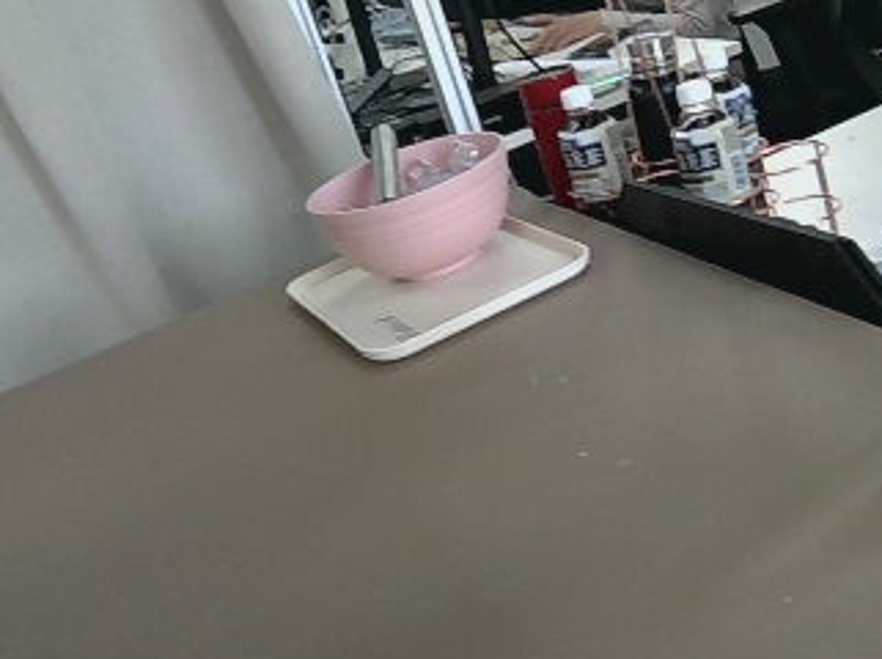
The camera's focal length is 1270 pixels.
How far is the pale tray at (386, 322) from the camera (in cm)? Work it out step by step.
Real size: about 27.2 cm
Edge pixels: (323, 321), (589, 254)
Size in pixels = sqrt((589 - 323)^2 + (321 - 254)^2) = 274 px
Distance from the camera = focal length * real size / size in pixels = 1270 * 27.2 / 274 = 126.1 cm
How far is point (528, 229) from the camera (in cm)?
126.0
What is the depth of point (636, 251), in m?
1.158
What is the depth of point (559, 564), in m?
0.713
